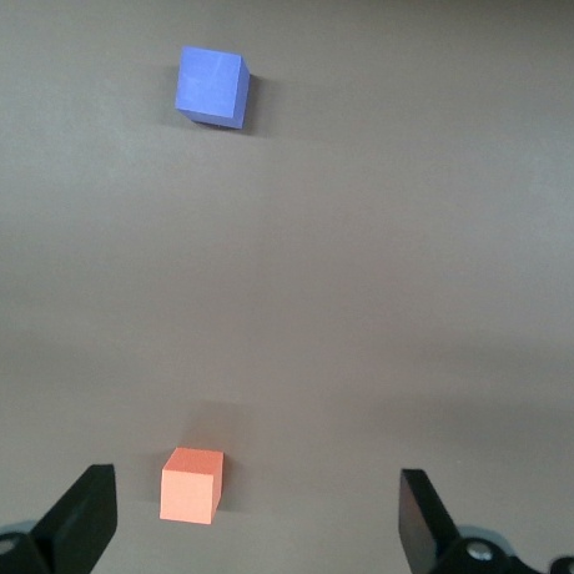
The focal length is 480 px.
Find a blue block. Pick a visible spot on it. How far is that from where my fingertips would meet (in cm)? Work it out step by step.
Where the fingertips would meet: pixel (262, 477), depth ~ 16.4 cm
Blue block: pixel (214, 77), depth ~ 47.5 cm
Ahead = object depth - fingertip depth = 47.5 - 16.4 = 31.1 cm
Right of the fingertips ~ -6.8 cm
Down from the fingertips ~ -28.1 cm
Distance = sqrt(ahead**2 + right**2 + down**2) = sqrt(31.1**2 + (-6.8)**2 + (-28.1)**2) = 42.5 cm
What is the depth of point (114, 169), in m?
0.552
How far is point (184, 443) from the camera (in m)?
0.610
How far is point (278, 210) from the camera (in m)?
0.553
